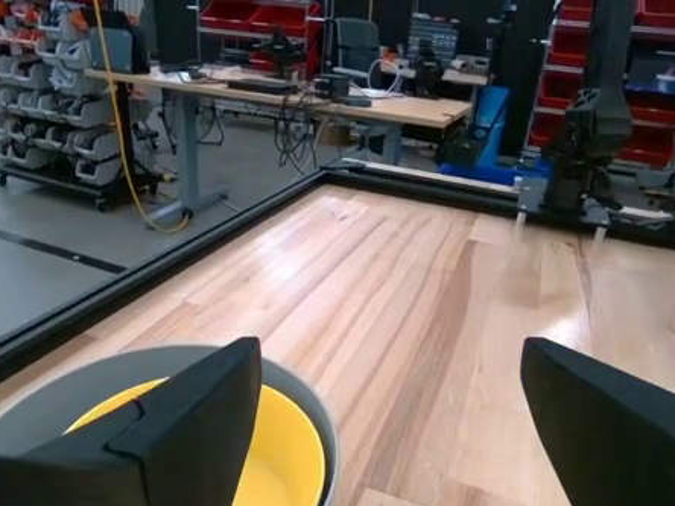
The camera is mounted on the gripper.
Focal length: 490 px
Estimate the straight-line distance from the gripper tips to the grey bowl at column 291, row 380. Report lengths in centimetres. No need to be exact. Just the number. 17
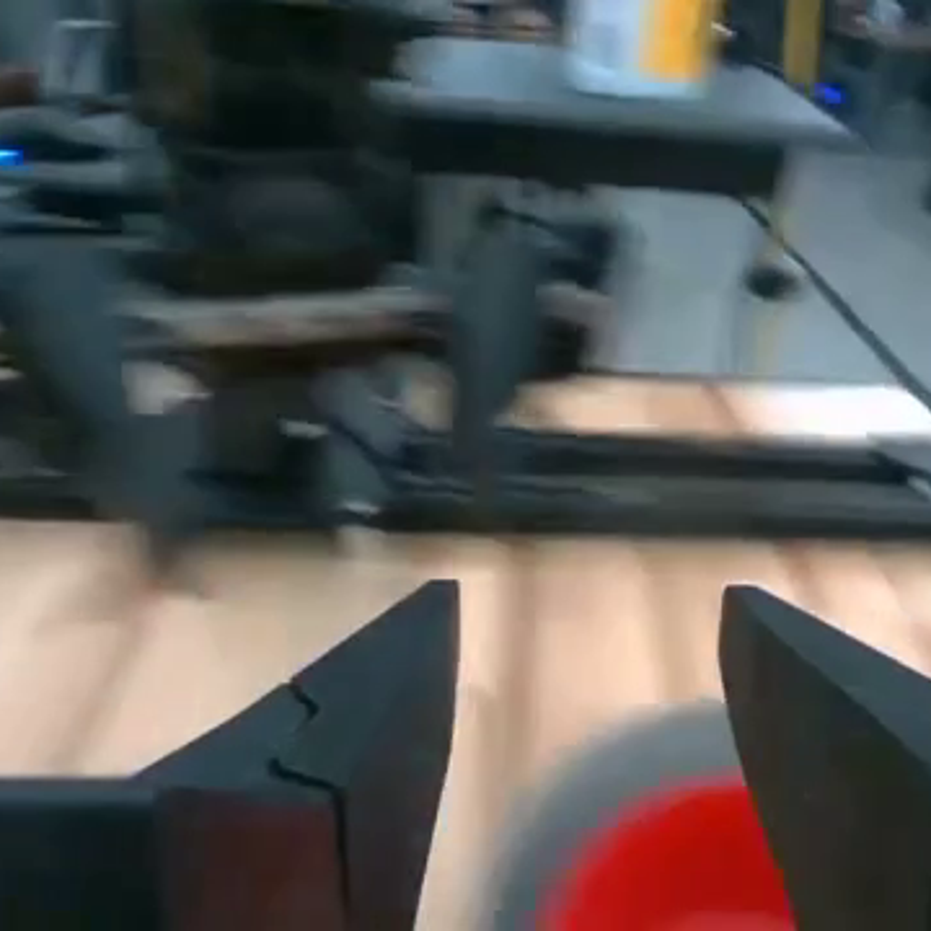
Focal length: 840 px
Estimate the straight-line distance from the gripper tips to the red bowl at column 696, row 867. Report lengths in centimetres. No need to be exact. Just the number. 13
